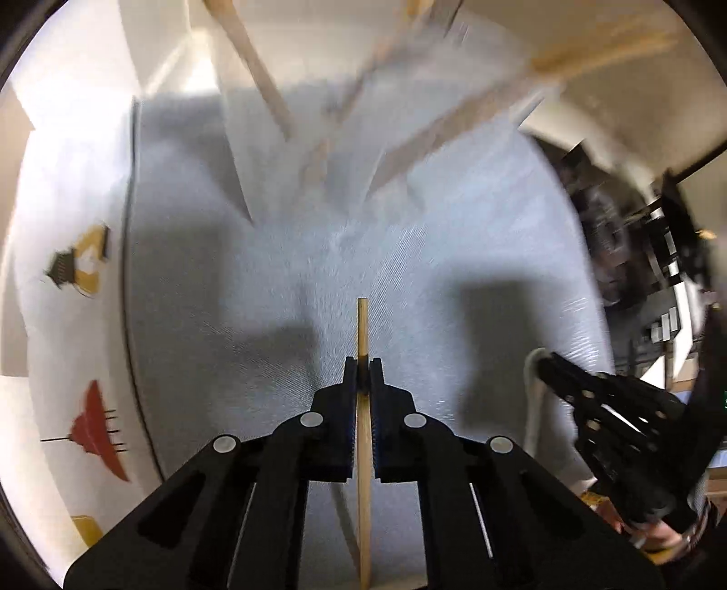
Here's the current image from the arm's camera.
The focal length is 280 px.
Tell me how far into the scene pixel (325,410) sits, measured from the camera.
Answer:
0.084 metres
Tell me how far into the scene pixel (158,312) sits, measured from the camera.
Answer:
0.163 metres
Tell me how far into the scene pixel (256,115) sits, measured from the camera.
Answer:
0.217 metres
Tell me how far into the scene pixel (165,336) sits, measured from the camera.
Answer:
0.160 metres
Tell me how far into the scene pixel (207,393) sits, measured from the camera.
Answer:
0.159 metres
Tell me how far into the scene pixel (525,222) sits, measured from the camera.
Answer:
0.231 metres
